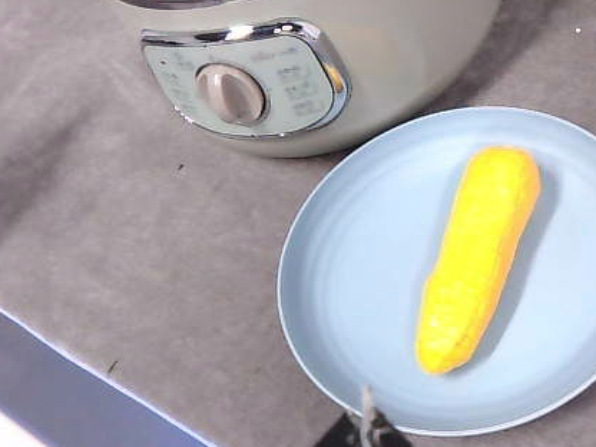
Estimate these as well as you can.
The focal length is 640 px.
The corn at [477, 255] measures 3.7 cm across.
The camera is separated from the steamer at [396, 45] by 36.0 cm.
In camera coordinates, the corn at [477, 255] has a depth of 32.1 cm.
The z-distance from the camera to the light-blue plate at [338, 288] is 37.4 cm.
